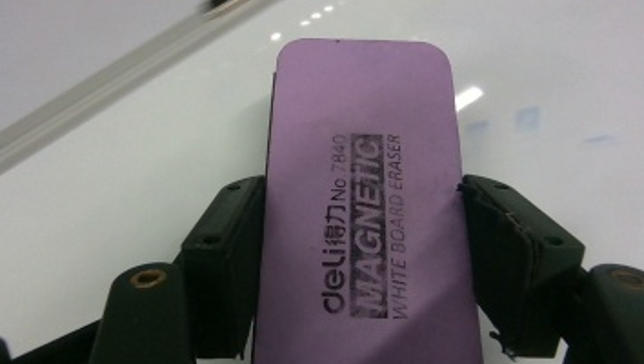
The purple magnetic whiteboard eraser at [359, 201] and the spot at pixel [281, 257] are 21 millimetres apart.
The spot at pixel [102, 262] and the spot at pixel [604, 20] are 204 millimetres apart.
The spot at pixel [375, 343] and the spot at pixel [444, 308] are 16 millimetres apart.
The spot at pixel [448, 157] and the spot at pixel [353, 355] are 49 millimetres apart.
The spot at pixel [375, 343] has a depth from the camera of 77 millimetres.
The purple magnetic whiteboard eraser at [359, 201] lies at roughly 88 millimetres from the camera.
The spot at pixel [281, 257] is at a depth of 83 millimetres.
Between the spot at pixel [448, 157] and the spot at pixel [604, 20], the greater distance from the camera belongs to the spot at pixel [604, 20].
